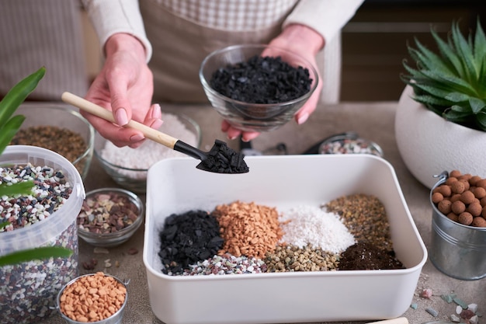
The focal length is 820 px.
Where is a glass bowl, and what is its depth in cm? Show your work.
Pixel: (247, 109)
Opposite edges: (199, 72), (303, 103)
Apparent span = sqrt((303 - 199)**2 + (103 - 72)**2) = 109 px
Actual span ~ 13.3 cm
Depth = focal length * actual span / apparent span = 820 * 13.3 / 109 = 100.1 cm
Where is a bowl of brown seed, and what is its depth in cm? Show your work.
Pixel: (57, 132)
Opposite edges: (16, 110), (92, 152)
Apparent span = sqrt((92 - 16)**2 + (152 - 110)**2) = 87 px
Actual span ~ 10.9 cm
Depth = focal length * actual span / apparent span = 820 * 10.9 / 87 = 102.7 cm
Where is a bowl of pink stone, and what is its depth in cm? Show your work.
Pixel: (109, 217)
Opposite edges: (78, 232), (141, 201)
Apparent span = sqrt((141 - 78)**2 + (232 - 201)**2) = 70 px
Actual span ~ 8.1 cm
Depth = focal length * actual span / apparent span = 820 * 8.1 / 70 = 94.9 cm
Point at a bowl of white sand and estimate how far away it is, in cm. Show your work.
Pixel: (145, 154)
Opposite edges: (105, 171), (199, 126)
Apparent span = sqrt((199 - 105)**2 + (171 - 126)**2) = 104 px
Actual span ~ 12.8 cm
Depth = focal length * actual span / apparent span = 820 * 12.8 / 104 = 100.9 cm
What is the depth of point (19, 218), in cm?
81.7
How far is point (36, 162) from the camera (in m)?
0.874
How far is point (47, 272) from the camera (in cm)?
82.7
